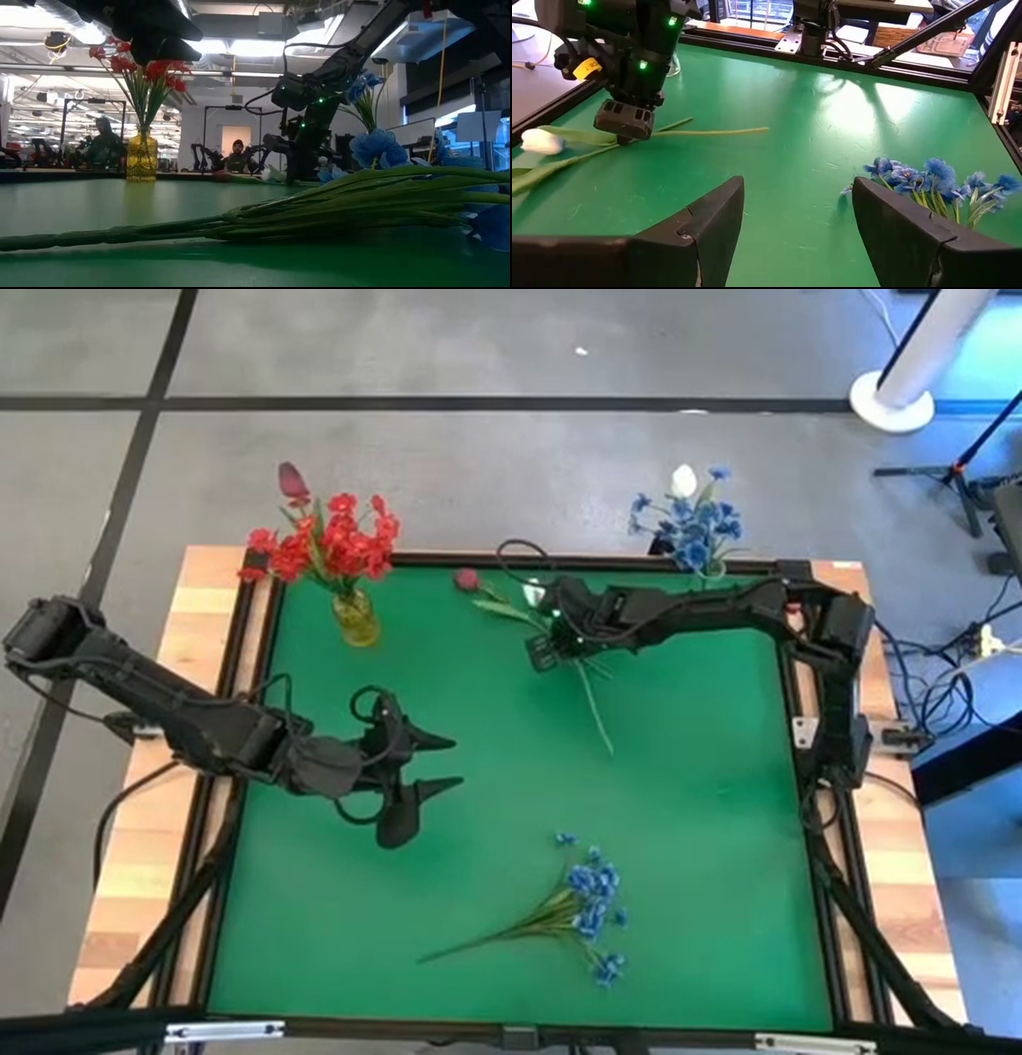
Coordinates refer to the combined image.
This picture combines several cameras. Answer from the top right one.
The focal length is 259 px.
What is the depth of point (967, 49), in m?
2.603
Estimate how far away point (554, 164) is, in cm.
33.3
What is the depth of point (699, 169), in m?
0.352
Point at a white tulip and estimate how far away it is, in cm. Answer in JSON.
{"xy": [544, 142], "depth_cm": 33.5}
